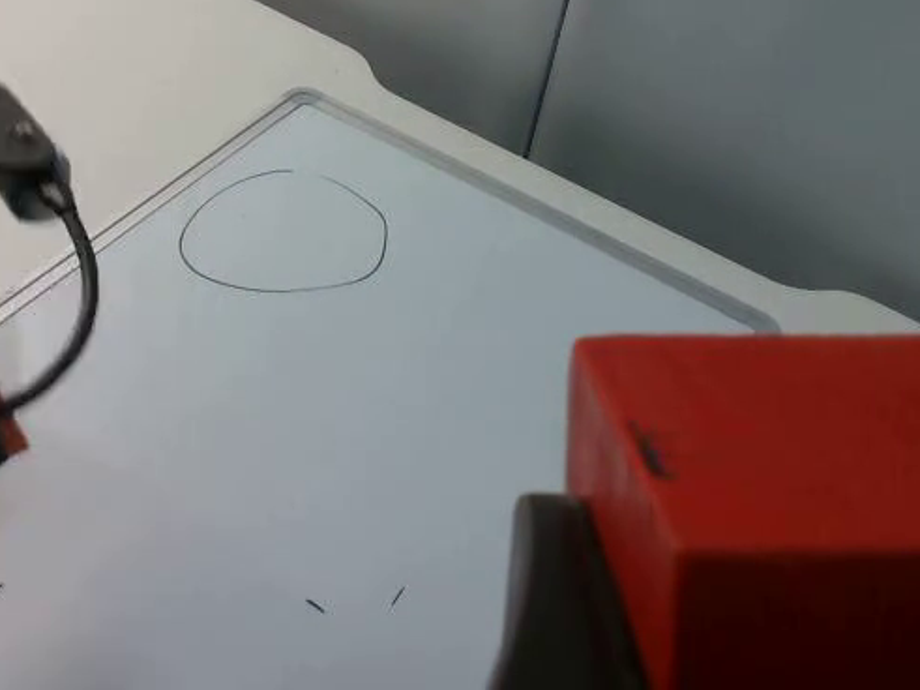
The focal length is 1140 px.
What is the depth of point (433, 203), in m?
0.79
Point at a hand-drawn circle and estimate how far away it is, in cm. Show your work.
Position in the image: (281, 233)
Endpoints: (182, 230), (386, 230)
Size in pixels = 386 - 182 = 204 px
True size: about 13.4 cm
Distance = focal length * true size / size in pixels = 1140 * 13.4 / 204 = 74.9 cm
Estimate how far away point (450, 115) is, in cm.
97.4
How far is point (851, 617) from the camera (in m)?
0.08
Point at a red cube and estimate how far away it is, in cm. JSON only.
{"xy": [808, 510], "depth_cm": 8.3}
